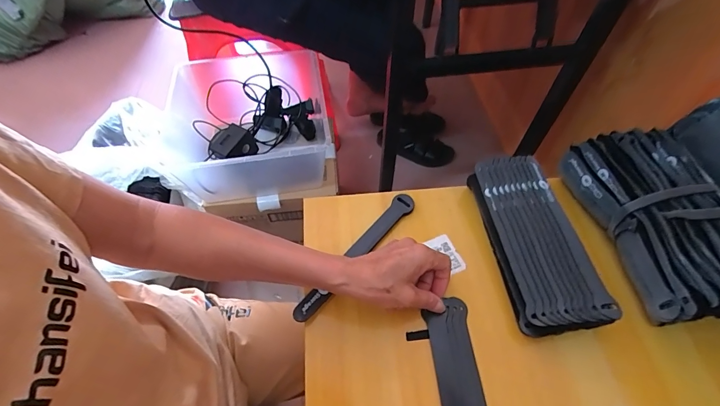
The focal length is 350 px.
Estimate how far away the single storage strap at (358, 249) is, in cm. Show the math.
Edge pixels: (410, 196), (294, 318)
True span ≈ 19.6 cm
Span in the image = √((410 - 294)² + (318 - 196)²) = 168 px
Distance = focal length × true span / span in the image = 350 × 19.6 / 168 = 40.8 cm
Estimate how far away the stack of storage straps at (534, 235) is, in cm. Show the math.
Edge pixels: (480, 162), (576, 329)
True span ≈ 22.1 cm
Span in the image = √((576 - 480)² + (329 - 162)²) = 193 px
Distance = focal length × true span / span in the image = 350 × 22.1 / 193 = 40.1 cm
